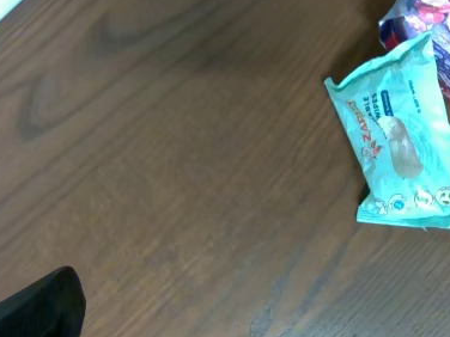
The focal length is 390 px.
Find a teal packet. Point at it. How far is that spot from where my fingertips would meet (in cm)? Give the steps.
Where the fingertips would meet: at (266, 292), depth ≈ 9.5 cm
Teal packet: at (385, 98), depth ≈ 25.2 cm
Forward = object depth − fingertip depth = 25.2 − 9.5 = 15.7 cm
Right of the fingertips ≈ 7.7 cm
Down from the fingertips ≈ -6.8 cm
Distance = √(forward² + right² + down²) = √(15.7² + 7.7² + (-6.8)²) = 18.8 cm
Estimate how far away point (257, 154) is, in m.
0.295
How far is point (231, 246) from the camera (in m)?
0.289
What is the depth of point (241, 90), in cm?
30.4
